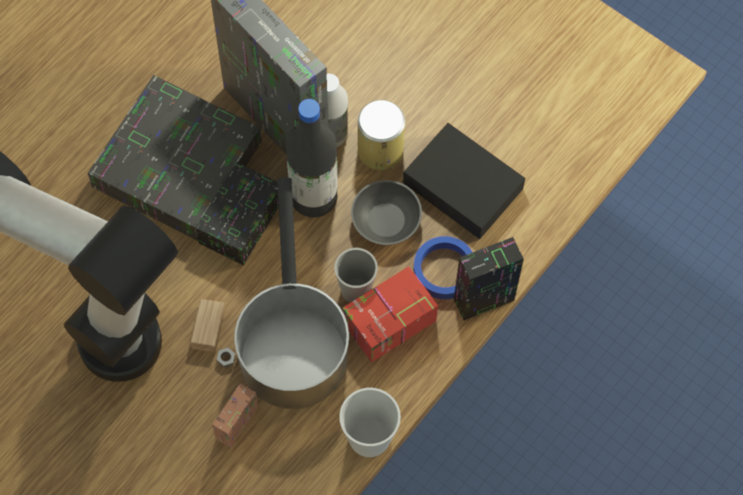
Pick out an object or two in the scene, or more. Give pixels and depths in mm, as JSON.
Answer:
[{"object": "box", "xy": [172, 155], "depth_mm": 2767}]

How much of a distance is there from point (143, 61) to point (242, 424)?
660 mm

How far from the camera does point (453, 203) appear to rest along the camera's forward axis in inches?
108.19

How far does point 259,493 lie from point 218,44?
2.299 ft

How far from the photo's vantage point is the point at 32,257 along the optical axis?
2.753 m

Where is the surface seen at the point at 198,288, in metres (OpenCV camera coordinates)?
(-0.270, 0.065, 2.735)

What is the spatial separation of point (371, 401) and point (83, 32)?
822 millimetres

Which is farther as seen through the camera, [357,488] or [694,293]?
[694,293]

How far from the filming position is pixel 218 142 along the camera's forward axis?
2.776 m

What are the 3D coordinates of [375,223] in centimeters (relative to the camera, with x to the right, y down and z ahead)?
(0.7, -3.7, 277.6)

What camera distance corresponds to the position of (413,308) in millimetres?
2654

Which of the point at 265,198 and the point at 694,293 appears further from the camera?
the point at 694,293

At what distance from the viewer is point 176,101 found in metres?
2.805

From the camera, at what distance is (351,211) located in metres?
2.752

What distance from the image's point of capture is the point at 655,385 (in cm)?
356.7

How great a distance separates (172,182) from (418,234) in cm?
39.5

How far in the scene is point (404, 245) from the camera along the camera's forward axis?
276.6 centimetres

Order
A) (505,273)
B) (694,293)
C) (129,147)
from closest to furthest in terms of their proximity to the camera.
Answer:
(505,273), (129,147), (694,293)
